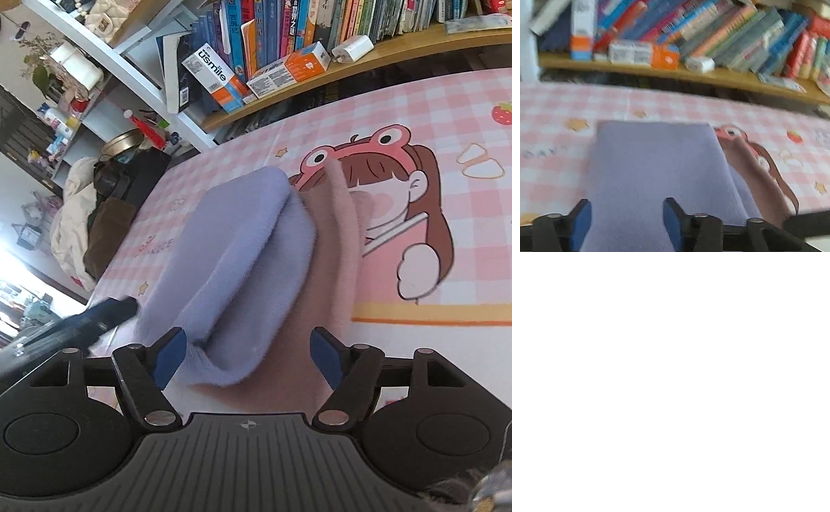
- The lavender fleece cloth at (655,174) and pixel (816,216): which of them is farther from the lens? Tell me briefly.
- the lavender fleece cloth at (655,174)
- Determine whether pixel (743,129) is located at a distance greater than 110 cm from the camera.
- No.
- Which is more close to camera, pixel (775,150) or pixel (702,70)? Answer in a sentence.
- Pixel (775,150) is closer.
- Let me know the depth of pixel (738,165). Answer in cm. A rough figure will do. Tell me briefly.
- 32 cm from the camera.
